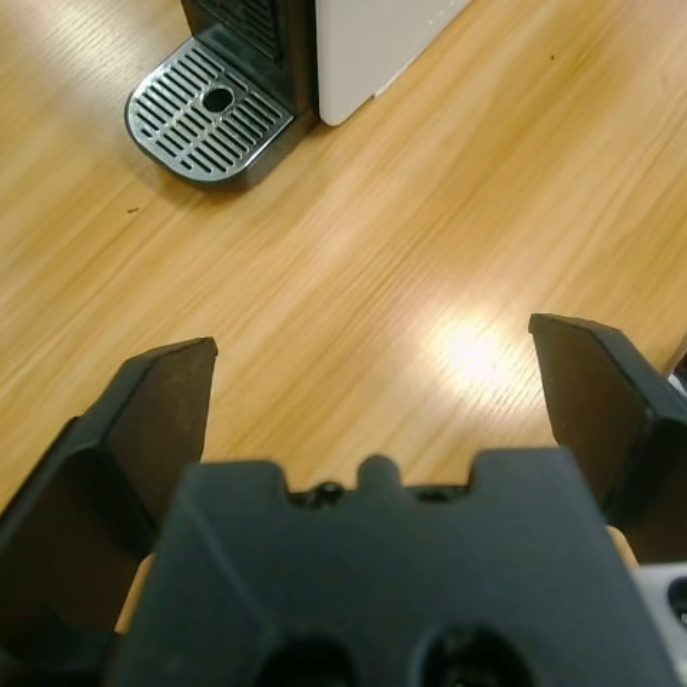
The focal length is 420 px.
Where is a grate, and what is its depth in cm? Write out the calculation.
Position in the image: (198, 115)
Edges: (147, 76), (254, 158)
Apparent size = sqrt((254 - 147)**2 + (158 - 76)**2) = 135 px
Actual size ~ 8.4 cm
Distance = focal length * actual size / apparent size = 420 * 8.4 / 135 = 26.1 cm
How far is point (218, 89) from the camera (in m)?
0.26
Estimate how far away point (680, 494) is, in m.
0.07
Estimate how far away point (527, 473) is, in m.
0.06
